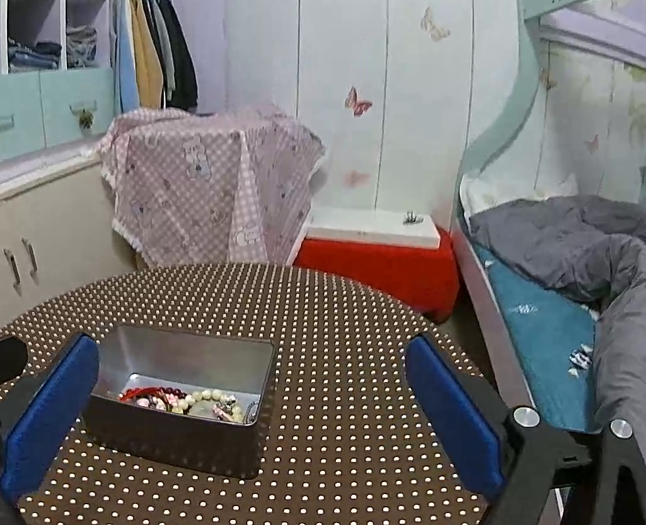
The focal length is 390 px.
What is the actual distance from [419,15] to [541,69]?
62.3 cm

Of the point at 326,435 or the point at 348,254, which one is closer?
the point at 326,435

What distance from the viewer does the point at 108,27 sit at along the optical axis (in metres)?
1.02

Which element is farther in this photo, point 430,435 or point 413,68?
point 413,68

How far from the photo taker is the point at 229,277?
0.53m

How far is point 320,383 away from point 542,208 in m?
1.40

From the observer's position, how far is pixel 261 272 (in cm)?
55.1

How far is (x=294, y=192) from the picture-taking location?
57.70 inches

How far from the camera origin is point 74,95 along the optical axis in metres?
0.94

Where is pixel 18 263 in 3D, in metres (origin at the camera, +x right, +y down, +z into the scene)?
(-0.738, 0.019, 0.744)

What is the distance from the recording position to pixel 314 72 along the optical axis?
5.171 ft

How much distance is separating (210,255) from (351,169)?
86.2 centimetres

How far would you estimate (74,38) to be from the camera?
92.1 cm

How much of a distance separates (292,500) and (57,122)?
1.15 m

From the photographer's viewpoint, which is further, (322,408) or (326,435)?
(322,408)

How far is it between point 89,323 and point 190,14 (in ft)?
5.16

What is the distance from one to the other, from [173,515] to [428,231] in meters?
1.49

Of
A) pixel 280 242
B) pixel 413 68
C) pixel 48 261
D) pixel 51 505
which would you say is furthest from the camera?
pixel 413 68

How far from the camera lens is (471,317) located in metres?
1.58

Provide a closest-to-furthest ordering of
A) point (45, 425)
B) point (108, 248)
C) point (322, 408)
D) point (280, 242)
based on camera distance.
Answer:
point (45, 425) → point (322, 408) → point (108, 248) → point (280, 242)

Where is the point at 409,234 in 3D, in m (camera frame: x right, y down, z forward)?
(0.353, -0.109, 1.550)

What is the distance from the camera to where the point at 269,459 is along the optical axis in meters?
0.28

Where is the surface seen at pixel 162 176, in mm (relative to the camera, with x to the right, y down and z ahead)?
(-487, -262, 1097)
